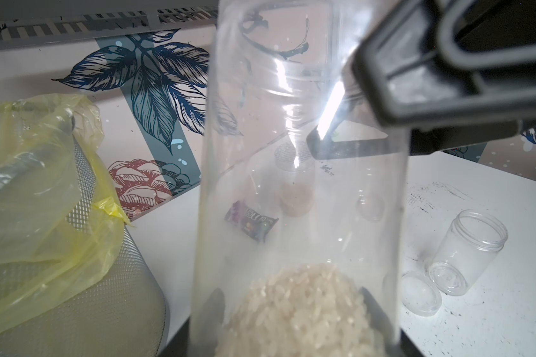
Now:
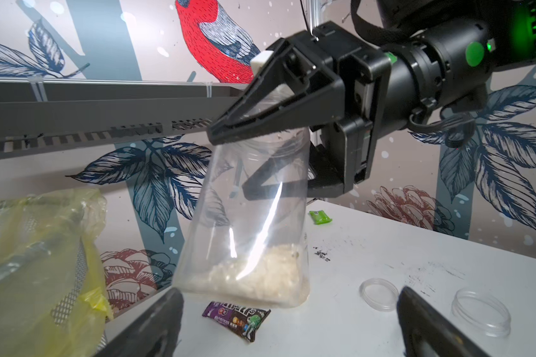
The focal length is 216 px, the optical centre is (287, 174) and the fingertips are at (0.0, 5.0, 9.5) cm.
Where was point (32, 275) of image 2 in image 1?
[31, 187]
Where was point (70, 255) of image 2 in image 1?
[68, 167]
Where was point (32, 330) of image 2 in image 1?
[50, 235]
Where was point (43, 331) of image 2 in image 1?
[63, 234]
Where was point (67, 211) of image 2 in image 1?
[52, 119]
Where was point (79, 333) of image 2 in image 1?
[101, 235]
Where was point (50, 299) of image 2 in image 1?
[60, 207]
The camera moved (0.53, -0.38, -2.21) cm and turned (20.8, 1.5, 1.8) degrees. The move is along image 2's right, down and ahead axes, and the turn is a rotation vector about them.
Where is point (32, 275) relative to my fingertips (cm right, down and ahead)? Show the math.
Match in image 1: (31, 187)
Lens distortion: small
With the camera's turn undone = (31, 187) rotated by (-20.8, -1.5, -1.8) degrees = (-9, 283)
Parallax in x = -9 - 32 = -41 px
Pixels from centre = -9 - 287 = -296 px
Depth = (focal length · move right - pixels from centre · move ahead) / parallax = (216 · 0.53 - (-296) · (-2.21)) / (-41) = (114.48 - 654.16) / (-41) = -539.68 / (-41) = 13.2 cm
Right of the camera ≈ -15.7 cm
Down from the camera ≈ 5.9 cm
Offset = (right, down, depth) - fingertips = (-15.7, 5.9, 13.2) - (0.0, 5.0, 9.5) = (-15.7, 0.9, 3.7) cm
Would the fingertips close on that exact spot? no
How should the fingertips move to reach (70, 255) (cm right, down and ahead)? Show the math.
Match in image 1: (68, 167)
Lens distortion: small
With the camera's turn undone = (68, 167) rotated by (-20.8, -1.5, -1.8) degrees = (43, 257)
Parallax in x = 43 - 70 = -27 px
Pixels from centre = 43 - 287 = -244 px
Depth = (focal length · move right - pixels from centre · move ahead) / parallax = (216 · 0.53 - (-244) · (-2.21)) / (-27) = (114.48 - 539.24) / (-27) = -424.76 / (-27) = 15.7 cm
Right of the camera ≈ -15.9 cm
Down from the camera ≈ 5.6 cm
Offset = (right, down, depth) - fingertips = (-15.9, 5.6, 15.7) - (0.0, 5.0, 9.5) = (-15.9, 0.6, 6.2) cm
Would the fingertips close on that exact spot? no
